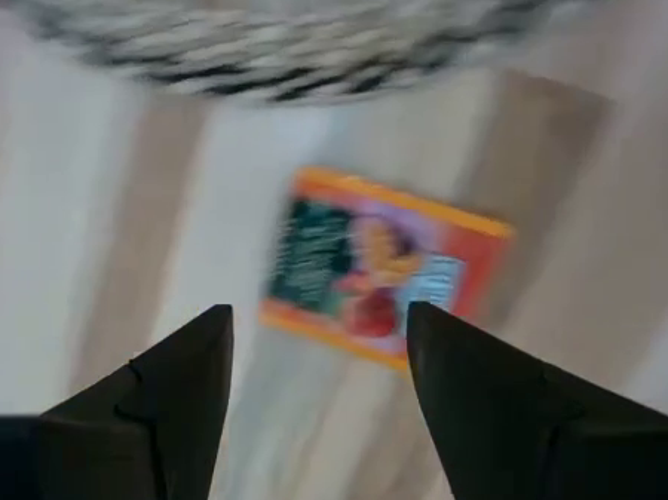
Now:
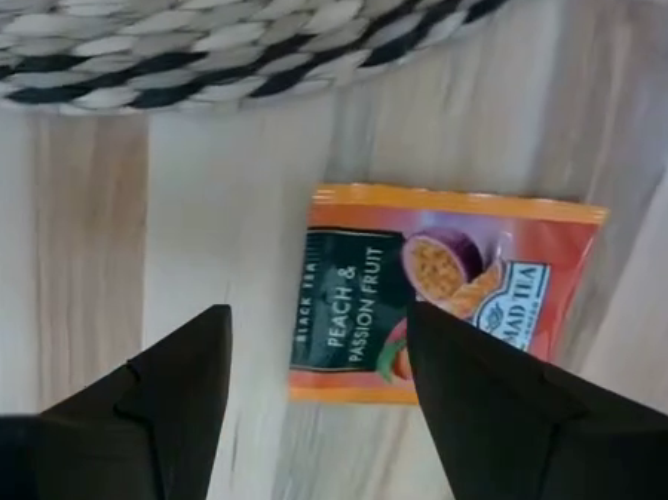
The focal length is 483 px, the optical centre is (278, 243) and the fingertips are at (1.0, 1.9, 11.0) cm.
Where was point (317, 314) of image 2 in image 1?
[291, 263]
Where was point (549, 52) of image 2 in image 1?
[482, 106]
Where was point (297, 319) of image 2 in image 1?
[277, 261]
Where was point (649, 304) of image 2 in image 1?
[547, 314]
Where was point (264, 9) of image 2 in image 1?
[289, 48]
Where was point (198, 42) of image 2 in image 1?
[250, 61]
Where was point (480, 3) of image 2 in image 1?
[428, 65]
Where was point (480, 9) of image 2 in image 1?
[433, 69]
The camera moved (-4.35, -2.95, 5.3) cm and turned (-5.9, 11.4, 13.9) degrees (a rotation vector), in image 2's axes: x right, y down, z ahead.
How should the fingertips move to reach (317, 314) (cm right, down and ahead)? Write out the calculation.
Match in image 1: (291, 263)
Lens distortion: small
Without the rotation = (291, 263) rotated by (5.9, -11.4, -13.9) degrees = (193, 221)
Parallax in x = 193 - 317 = -124 px
Pixels from centre = 193 - 278 = -85 px
Depth = (focal length * move right - pixels from centre * move ahead) / parallax = (483 * (-4.35) - (-85) * 5.3) / (-124) = (-2101.05 - (-450.5)) / (-124) = -1650.55 / (-124) = 13.3 cm
Right of the camera = (x - centre x) * depth / focal length = (317 - 278) * 13.3 / 483 = 1.1 cm
Down from the camera = (y - centre y) * depth / focal length = (314 - 243) * 13.3 / 483 = 2.0 cm
From the fingertips = (right, down, depth) - fingertips = (1.1, 2.0, 13.3) - (1.0, 1.9, 11.0) = (0.1, 0.1, 2.3) cm
Between the fingers? no
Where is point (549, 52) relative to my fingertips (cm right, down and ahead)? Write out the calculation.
Match in image 1: (482, 106)
Lens distortion: small
Without the rotation = (482, 106) rotated by (5.9, -11.4, -13.9) degrees = (339, 26)
Parallax in x = 339 - 549 = -210 px
Pixels from centre = 339 - 278 = 61 px
Depth = (focal length * move right - pixels from centre * move ahead) / parallax = (483 * (-4.35) - 61 * 5.3) / (-210) = (-2101.05 - 323.3) / (-210) = -2424.35 / (-210) = 11.5 cm
Right of the camera = (x - centre x) * depth / focal length = (549 - 278) * 11.5 / 483 = 6.5 cm
Down from the camera = (y - centre y) * depth / focal length = (52 - 243) * 11.5 / 483 = -4.5 cm
From the fingertips = (right, down, depth) - fingertips = (6.5, -4.5, 11.5) - (1.0, 1.9, 11.0) = (5.5, -6.4, 0.5) cm
Between the fingers? no
